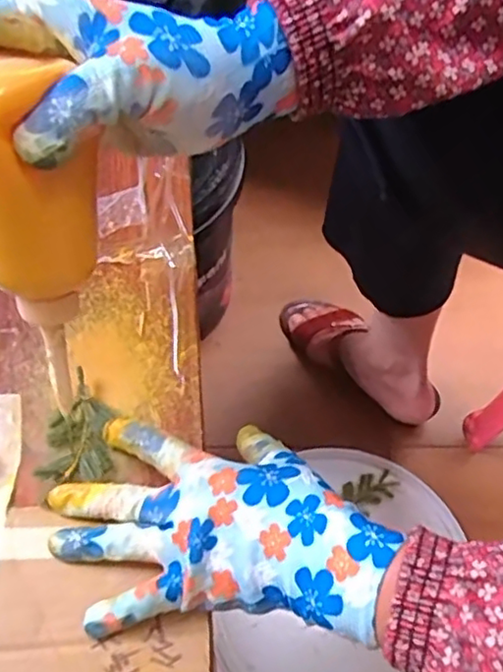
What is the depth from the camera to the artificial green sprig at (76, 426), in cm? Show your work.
Opposite edges: (80, 366), (47, 480)
Physical size across the view ≈ 7.5 cm
Size in the image = √((80 - 47)² + (480 - 366)²) = 119 px
Focal length ≈ 630 px
Depth = focal length × physical size / size in the image = 630 × 7.5 / 119 = 39.7 cm
